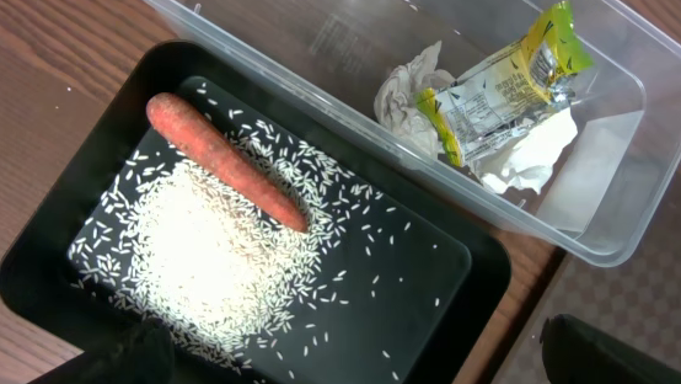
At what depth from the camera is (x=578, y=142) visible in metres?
0.294

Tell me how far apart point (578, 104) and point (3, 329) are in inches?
17.16

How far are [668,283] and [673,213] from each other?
5.9 centimetres

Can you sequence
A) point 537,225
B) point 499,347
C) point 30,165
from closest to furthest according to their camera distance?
1. point 537,225
2. point 30,165
3. point 499,347

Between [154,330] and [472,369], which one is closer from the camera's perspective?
[154,330]

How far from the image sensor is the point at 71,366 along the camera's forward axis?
0.069m

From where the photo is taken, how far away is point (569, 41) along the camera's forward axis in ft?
0.729

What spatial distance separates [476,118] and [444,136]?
0.96 inches

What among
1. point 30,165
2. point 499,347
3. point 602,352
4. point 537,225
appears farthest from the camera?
point 499,347

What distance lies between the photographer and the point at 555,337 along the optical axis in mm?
90

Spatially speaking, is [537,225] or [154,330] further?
[537,225]

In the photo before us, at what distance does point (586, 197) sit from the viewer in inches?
10.15

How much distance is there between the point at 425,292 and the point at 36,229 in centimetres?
25.7

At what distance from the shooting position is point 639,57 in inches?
9.05

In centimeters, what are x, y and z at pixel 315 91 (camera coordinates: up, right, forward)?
(4.7, -1.2, 19.0)

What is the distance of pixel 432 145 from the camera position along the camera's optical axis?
25.1 centimetres

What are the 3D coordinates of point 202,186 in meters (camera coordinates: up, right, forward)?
(0.004, -0.096, 0.280)

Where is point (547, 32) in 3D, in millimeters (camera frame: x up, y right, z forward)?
(93, 121, 229)

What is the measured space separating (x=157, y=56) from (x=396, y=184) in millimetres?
175

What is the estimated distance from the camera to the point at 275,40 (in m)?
0.288

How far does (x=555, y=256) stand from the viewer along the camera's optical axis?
31.0 centimetres

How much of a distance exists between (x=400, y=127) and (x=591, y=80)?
0.462 feet

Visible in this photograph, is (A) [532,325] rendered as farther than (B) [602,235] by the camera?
Yes
